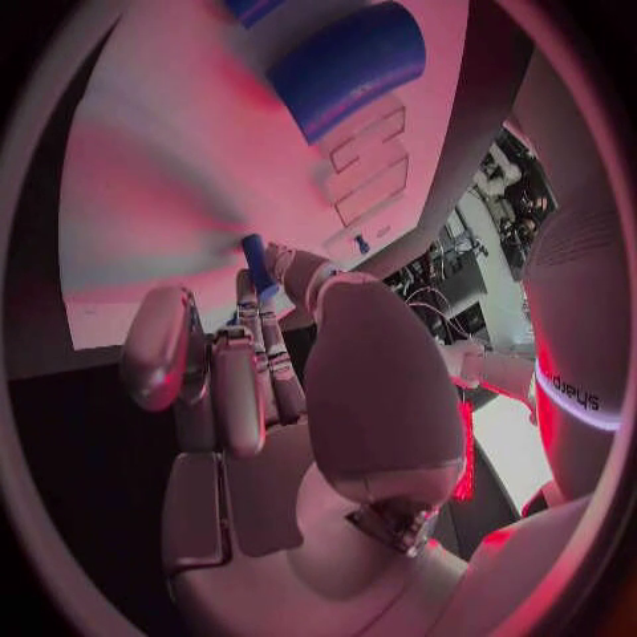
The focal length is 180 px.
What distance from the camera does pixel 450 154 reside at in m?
0.141

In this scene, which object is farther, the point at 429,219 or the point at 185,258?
the point at 429,219

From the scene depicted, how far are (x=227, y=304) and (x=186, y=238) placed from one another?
0.425 ft

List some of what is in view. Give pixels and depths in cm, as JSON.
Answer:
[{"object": "small blue peg", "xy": [255, 263], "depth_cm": 12.1}]

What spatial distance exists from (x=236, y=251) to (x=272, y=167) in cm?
7.1

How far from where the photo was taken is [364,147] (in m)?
0.094

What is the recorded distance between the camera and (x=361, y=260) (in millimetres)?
332

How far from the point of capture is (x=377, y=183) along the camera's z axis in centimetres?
12.4

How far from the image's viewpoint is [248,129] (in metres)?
0.067

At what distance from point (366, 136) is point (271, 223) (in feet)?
0.291

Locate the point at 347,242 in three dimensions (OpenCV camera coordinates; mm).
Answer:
(42, -79, 225)

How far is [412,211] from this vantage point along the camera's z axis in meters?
0.238

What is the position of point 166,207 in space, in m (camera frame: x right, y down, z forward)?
(-0.084, -0.050, 0.074)

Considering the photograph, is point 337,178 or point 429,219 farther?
point 429,219

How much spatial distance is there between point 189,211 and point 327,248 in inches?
6.45

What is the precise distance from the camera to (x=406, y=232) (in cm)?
32.1

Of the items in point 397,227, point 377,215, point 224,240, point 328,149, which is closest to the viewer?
point 328,149

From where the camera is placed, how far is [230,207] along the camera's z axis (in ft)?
0.335
